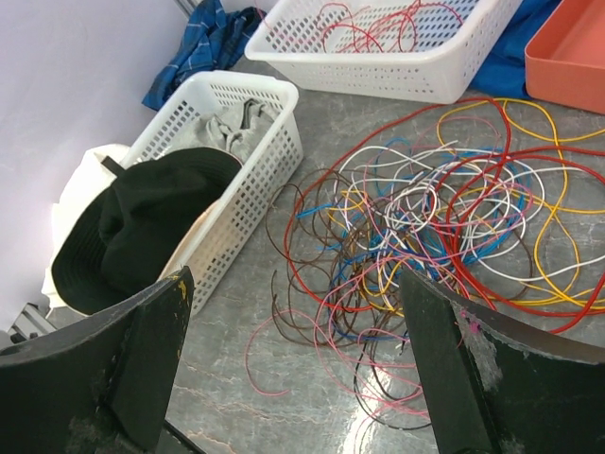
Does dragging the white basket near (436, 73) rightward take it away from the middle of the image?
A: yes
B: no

A

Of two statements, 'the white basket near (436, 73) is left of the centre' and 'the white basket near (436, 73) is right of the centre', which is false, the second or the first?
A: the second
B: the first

B

